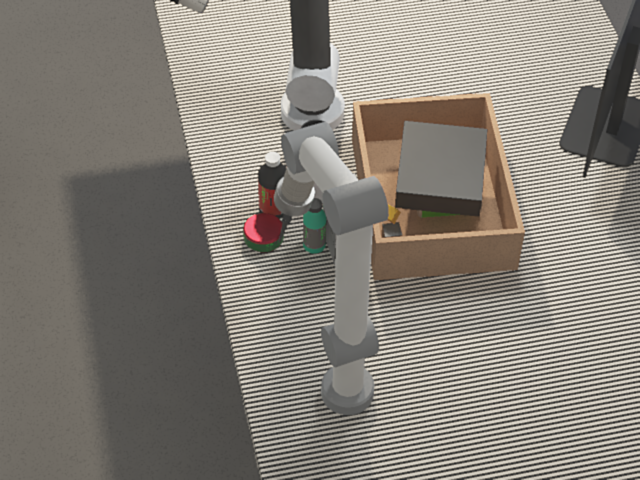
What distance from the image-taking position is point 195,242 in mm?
3889

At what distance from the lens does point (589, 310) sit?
283.4cm

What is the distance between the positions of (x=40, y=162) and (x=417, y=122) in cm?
150.2

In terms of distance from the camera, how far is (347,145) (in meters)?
3.122

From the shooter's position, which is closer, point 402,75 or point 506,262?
point 506,262

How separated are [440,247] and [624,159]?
0.542 meters

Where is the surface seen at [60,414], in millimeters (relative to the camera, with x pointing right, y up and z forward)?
(-651, -438, 3525)

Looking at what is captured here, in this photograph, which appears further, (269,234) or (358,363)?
(269,234)

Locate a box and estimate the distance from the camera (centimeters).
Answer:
(441, 168), 289.7 centimeters

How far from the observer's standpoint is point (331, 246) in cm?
289.3

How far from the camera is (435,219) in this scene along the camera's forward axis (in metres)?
2.982

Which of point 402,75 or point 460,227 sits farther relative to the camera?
point 402,75

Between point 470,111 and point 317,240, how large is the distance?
0.480 m

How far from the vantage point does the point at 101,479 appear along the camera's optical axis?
3408mm

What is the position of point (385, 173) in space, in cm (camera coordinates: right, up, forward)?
(14.3, 14.5, 306.5)

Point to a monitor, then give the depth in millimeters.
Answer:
(614, 94), 3063 millimeters

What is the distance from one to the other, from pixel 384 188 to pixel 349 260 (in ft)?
2.344

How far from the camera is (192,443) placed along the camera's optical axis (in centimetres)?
347.5

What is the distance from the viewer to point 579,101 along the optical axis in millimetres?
3205
